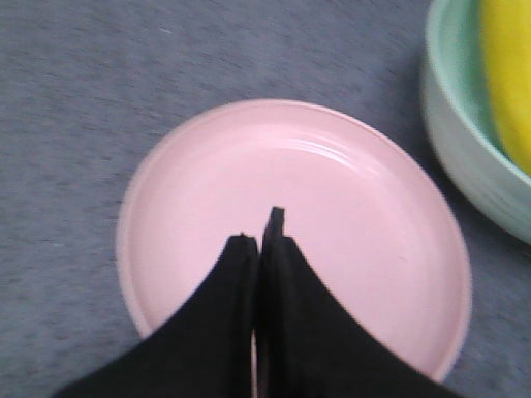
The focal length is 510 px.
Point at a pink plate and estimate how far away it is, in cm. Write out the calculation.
Location: (370, 220)
Edges: (123, 204), (465, 255)
Size in pixels = sqrt((465 - 123)^2 + (255 - 204)^2) = 346 px
Real size ≈ 20.0 cm
Distance = focal length * real size / size in pixels = 510 * 20.0 / 346 = 29.5 cm
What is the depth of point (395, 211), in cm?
32.3
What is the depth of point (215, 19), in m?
0.415
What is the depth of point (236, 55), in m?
0.395
